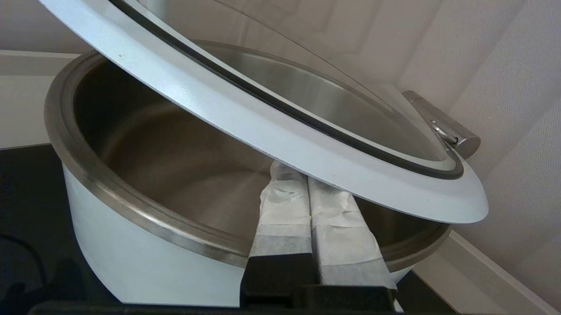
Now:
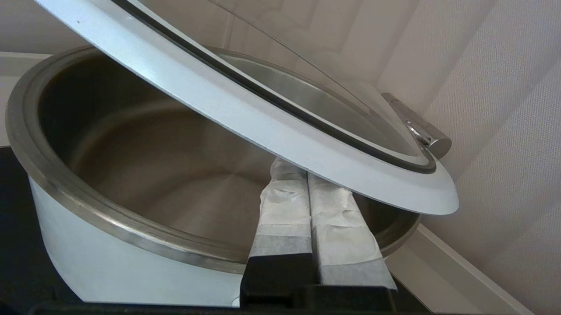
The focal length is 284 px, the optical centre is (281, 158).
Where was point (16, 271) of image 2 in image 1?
[54, 267]
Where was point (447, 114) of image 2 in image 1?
[474, 113]
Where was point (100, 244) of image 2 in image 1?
[143, 242]
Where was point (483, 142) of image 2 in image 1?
[513, 141]
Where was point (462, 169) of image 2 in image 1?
[490, 170]
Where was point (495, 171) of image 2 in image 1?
[526, 171]
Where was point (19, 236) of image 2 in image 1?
[54, 233]
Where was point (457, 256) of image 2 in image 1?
[485, 258]
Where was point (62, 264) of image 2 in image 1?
[100, 260]
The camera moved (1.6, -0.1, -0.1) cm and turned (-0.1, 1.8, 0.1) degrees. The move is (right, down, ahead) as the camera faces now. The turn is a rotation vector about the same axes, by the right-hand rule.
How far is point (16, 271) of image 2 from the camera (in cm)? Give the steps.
In image 1: (54, 267)
Lens distortion: small
Without the rotation = (54, 267) rotated by (0.1, -1.8, -0.1) degrees = (39, 270)
Shift in x = 39 - 16 = 23 px
Pixels from centre = 39 - 281 = -242 px
Depth = (focal length * move right - pixels from centre * move ahead) / shift = (284 * 1.6 - (-242) * (-0.1)) / 23 = (454.4 - 24.2) / 23 = 430.2 / 23 = 18.7 cm
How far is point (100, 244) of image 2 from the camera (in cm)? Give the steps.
In image 1: (143, 242)
Lens distortion: small
Without the rotation = (143, 242) rotated by (0.1, -1.8, -0.1) degrees = (132, 243)
Shift in x = 132 - 100 = 32 px
Pixels from centre = 132 - 281 = -149 px
Depth = (focal length * move right - pixels from centre * move ahead) / shift = (284 * 1.6 - (-149) * (-0.1)) / 32 = (454.4 - 14.9) / 32 = 439.5 / 32 = 13.7 cm
